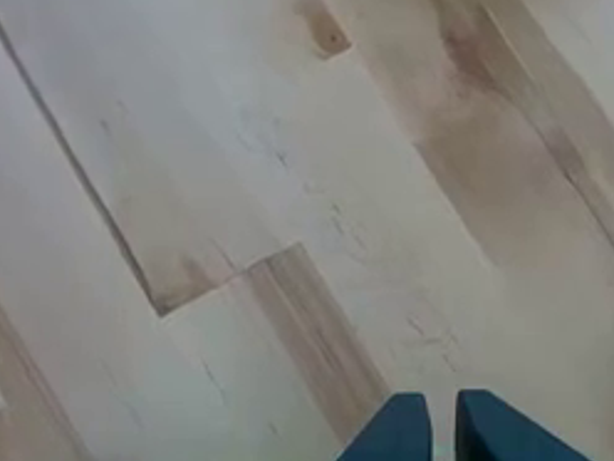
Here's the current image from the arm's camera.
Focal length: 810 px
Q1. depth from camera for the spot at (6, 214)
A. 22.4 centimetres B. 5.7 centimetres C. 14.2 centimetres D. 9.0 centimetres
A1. A

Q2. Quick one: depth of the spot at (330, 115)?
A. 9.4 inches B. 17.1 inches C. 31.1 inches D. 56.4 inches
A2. A

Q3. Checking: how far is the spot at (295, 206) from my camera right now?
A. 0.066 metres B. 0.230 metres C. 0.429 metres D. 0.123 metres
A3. B

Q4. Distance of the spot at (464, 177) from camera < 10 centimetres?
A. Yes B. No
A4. B

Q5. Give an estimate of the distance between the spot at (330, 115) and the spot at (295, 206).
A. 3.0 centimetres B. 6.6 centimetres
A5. A

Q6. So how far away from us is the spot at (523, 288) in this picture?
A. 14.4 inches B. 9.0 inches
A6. B

